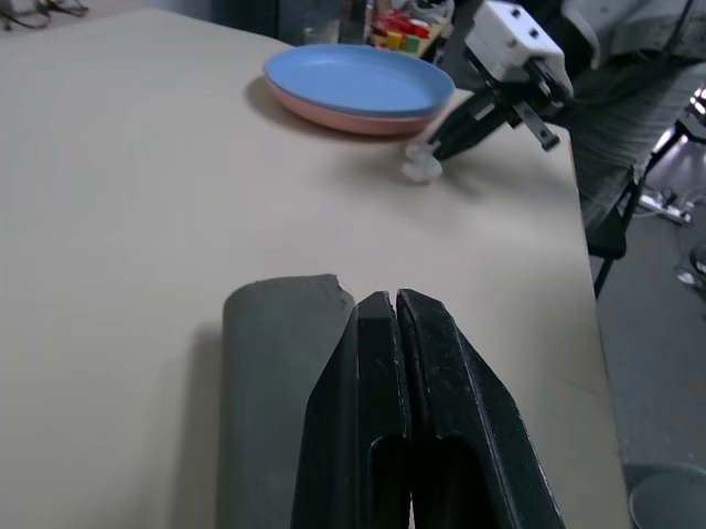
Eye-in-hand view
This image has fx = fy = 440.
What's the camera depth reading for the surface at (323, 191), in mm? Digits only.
314
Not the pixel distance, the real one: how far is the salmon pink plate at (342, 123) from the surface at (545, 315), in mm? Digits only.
228
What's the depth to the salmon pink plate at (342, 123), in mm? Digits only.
373
